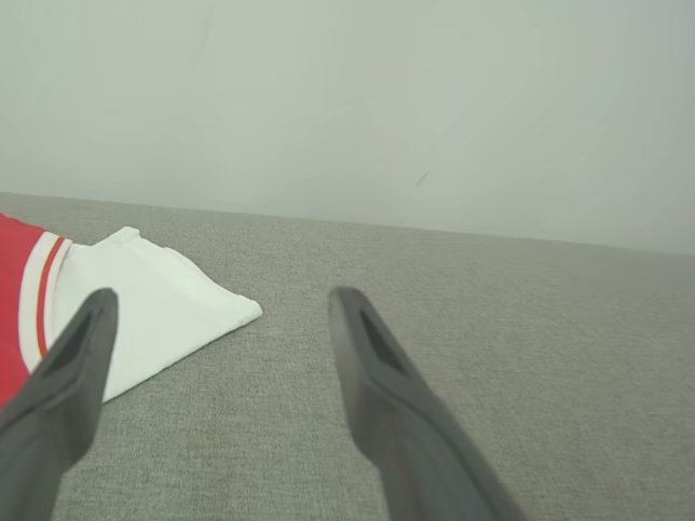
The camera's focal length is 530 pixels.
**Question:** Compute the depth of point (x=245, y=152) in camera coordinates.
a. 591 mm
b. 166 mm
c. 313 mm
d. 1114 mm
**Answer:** a

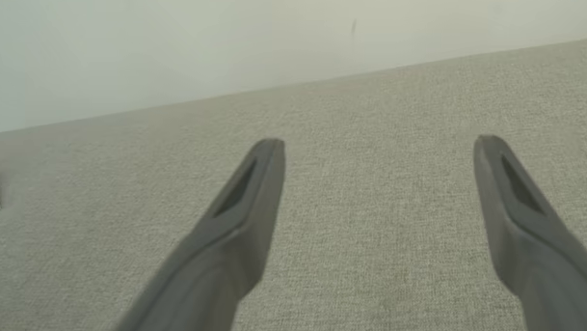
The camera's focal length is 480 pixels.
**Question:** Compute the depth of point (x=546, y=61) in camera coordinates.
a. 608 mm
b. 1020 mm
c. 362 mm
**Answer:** c

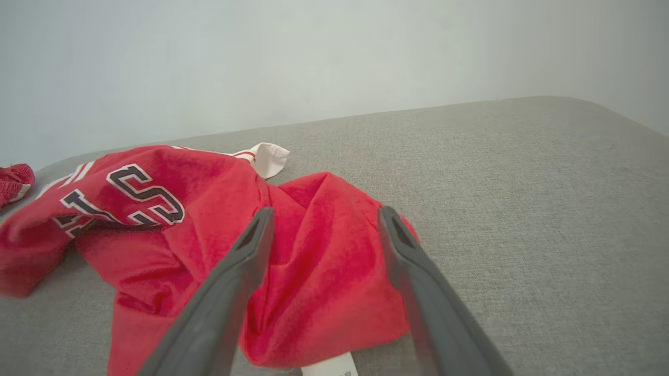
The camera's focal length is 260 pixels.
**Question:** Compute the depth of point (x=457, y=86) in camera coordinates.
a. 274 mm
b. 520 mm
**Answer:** b

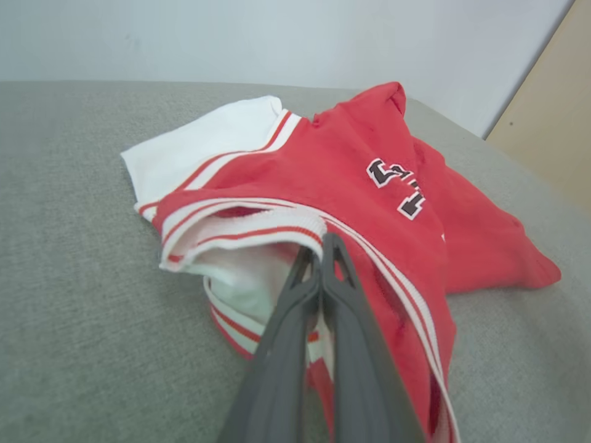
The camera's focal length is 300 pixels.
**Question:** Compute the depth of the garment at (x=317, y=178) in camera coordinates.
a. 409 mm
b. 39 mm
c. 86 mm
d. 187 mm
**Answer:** d

